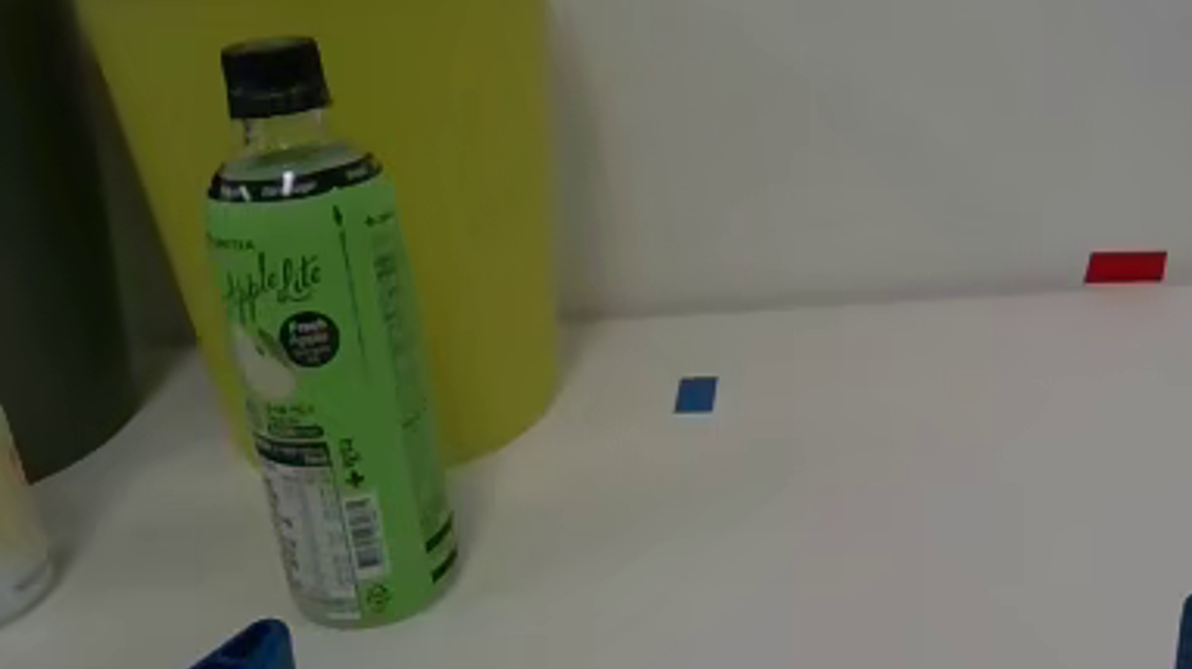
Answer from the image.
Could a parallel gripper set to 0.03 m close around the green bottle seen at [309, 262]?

No

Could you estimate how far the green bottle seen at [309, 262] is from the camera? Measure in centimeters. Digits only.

38.7

